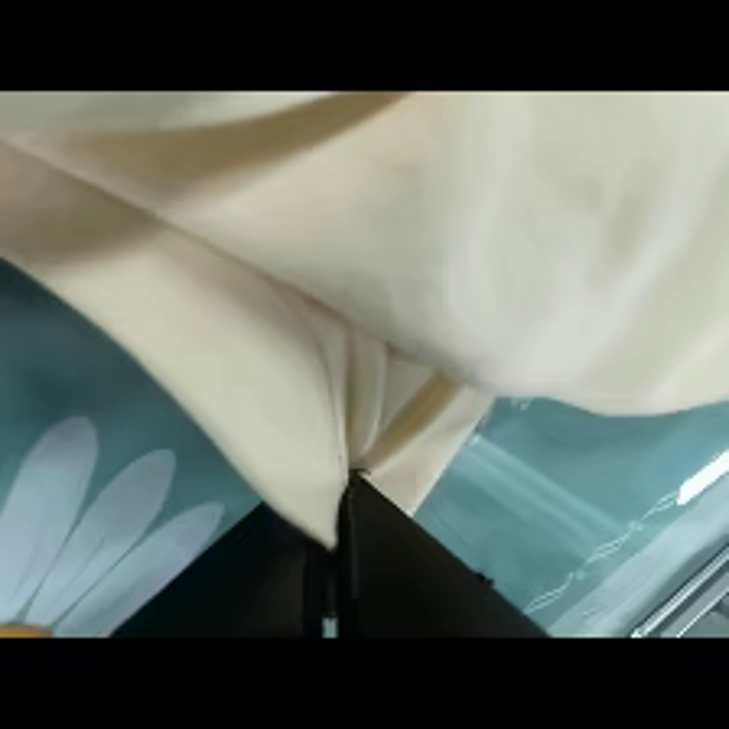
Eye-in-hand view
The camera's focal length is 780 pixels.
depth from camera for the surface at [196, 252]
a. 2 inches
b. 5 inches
b
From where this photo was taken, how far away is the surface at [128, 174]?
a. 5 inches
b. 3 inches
a
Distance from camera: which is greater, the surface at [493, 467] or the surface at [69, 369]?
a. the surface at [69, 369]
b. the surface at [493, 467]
b
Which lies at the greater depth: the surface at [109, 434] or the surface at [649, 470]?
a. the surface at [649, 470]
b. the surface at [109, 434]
a
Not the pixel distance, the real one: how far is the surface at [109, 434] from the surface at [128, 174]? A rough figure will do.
2 inches
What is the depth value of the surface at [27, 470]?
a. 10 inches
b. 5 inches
b
